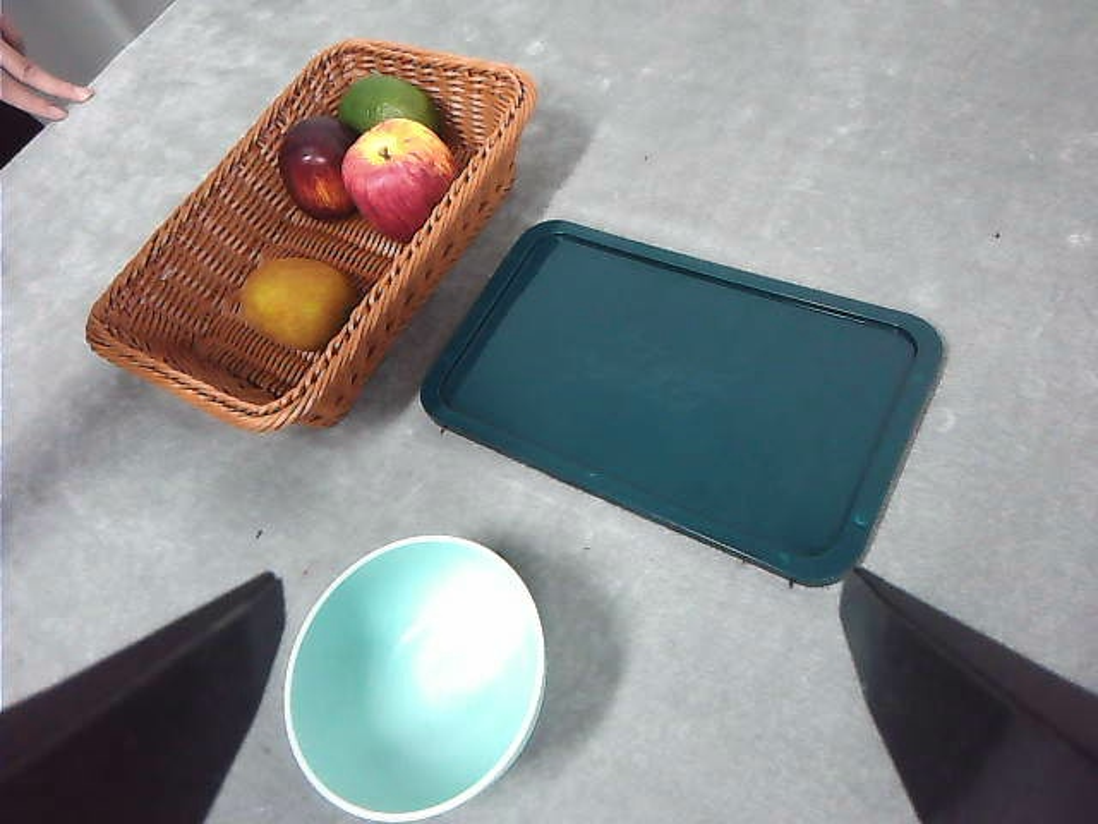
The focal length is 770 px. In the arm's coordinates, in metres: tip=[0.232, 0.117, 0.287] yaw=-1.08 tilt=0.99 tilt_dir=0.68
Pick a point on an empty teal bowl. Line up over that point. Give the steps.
Empty teal bowl: pixel (416, 678)
Going straight down, the gripper lands at: (723, 811)
Error right in the picture ≈ -0.149 m
Error up in the picture ≈ 0.064 m
Picture right, in the arm's axes = (cos(yaw), sin(yaw)) = (cos(-1.08), sin(-1.08)) = (0.471, -0.882)
Picture up, in the arm's axes = (-sin(yaw), cos(yaw)) = (0.882, 0.471)
Move = error right × picture right + error up × picture up = -0.149 × (0.471, -0.882) + 0.064 × (0.882, 0.471) = (-0.014, 0.162) m
Goal = tip + move = (0.232, 0.117) + (-0.014, 0.162) = (0.218, 0.279) m
Distance to move = √((-0.014)² + 0.162²) = 0.163 m
Already lined up (within 0.02 m)? 0.163 ≥ 0.02, so no
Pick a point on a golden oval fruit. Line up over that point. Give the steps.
Golden oval fruit: pixel (295, 301)
Going straight down, the gripper lands at: (723, 811)
Error right in the picture ≈ -0.226 m
Error up in the picture ≈ 0.279 m
Picture right, in the arm's axes = (cos(yaw), sin(yaw)) = (cos(-1.08), sin(-1.08)) = (0.471, -0.882)
Picture up, in the arm's axes = (-sin(yaw), cos(yaw)) = (0.882, 0.471)
Move = error right × picture right + error up × picture up = -0.226 × (0.471, -0.882) + 0.279 × (0.882, 0.471) = (0.140, 0.331) m
Goal = tip + move = (0.232, 0.117) + (0.140, 0.331) = (0.372, 0.448) m
Distance to move = √(0.140² + 0.331²) = 0.359 m
Already lined up (within 0.02 m)? 0.359 ≥ 0.02, so no
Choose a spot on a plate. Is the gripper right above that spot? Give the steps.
Plate: pixel (687, 387)
Going straight down, the gripper lands at: (723, 811)
Error right in the picture ≈ 0.004 m
Error up in the picture ≈ 0.212 m
Picture right, in the arm's axes = (cos(yaw), sin(yaw)) = (cos(-1.08), sin(-1.08)) = (0.471, -0.882)
Picture up, in the arm's axes = (-sin(yaw), cos(yaw)) = (0.882, 0.471)
Move = error right × picture right + error up × picture up = 0.004 × (0.471, -0.882) + 0.212 × (0.882, 0.471) = (0.189, 0.096) m
Goal = tip + move = (0.232, 0.117) + (0.189, 0.096) = (0.421, 0.213) m
Distance to move = √(0.189² + 0.096²) = 0.212 m
Lined up (within 0.02 m)? 0.212 ≥ 0.02, so no
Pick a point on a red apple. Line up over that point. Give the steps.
Red apple: pixel (398, 172)
Going straight down, the gripper lands at: (723, 811)
Error right in the picture ≈ -0.152 m
Error up in the picture ≈ 0.343 m
Picture right, in the arm's axes = (cos(yaw), sin(yaw)) = (cos(-1.08), sin(-1.08)) = (0.471, -0.882)
Picture up, in the arm's axes = (-sin(yaw), cos(yaw)) = (0.882, 0.471)
Move = error right × picture right + error up × picture up = -0.152 × (0.471, -0.882) + 0.343 × (0.882, 0.471) = (0.231, 0.296) m
Goal = tip + move = (0.232, 0.117) + (0.231, 0.296) = (0.463, 0.413) m
Distance to move = √(0.231² + 0.296²) = 0.375 m
Already lined up (within 0.02 m)? 0.375 ≥ 0.02, so no
